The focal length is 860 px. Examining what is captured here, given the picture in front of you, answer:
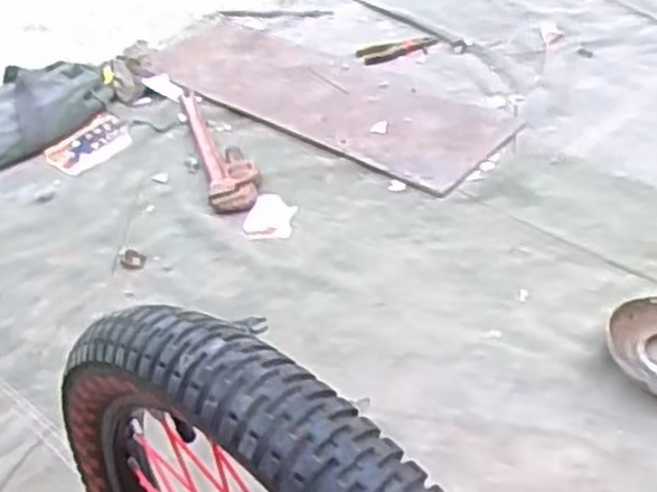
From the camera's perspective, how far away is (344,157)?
52.87 inches

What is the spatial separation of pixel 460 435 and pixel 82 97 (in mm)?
830

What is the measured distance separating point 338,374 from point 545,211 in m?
0.453

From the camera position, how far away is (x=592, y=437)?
0.946m

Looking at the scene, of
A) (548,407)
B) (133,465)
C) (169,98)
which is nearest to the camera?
(133,465)

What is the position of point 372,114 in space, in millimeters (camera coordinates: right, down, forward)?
(72, -216, 1416)

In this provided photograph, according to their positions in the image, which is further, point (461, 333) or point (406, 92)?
point (406, 92)

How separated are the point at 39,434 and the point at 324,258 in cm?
43.0

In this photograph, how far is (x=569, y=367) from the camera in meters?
1.017

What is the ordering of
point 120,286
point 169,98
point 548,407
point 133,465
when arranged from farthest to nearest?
point 169,98
point 120,286
point 548,407
point 133,465

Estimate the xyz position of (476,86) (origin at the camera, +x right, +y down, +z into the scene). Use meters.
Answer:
(0.250, -0.271, 1.467)

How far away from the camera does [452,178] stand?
1289 mm

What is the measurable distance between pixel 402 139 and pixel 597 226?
0.332m

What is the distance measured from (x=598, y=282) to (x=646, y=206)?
0.191m

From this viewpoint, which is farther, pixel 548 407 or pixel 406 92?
pixel 406 92

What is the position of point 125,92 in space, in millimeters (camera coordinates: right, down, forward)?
(-340, -258, 1429)

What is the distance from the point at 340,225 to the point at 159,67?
0.513 metres

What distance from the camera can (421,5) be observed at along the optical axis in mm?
1711

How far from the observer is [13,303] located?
3.627 feet

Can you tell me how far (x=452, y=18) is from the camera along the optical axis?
166.2 cm

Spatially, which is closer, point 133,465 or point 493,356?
point 133,465

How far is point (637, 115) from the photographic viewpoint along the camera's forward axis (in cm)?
140.1

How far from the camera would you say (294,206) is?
1254mm
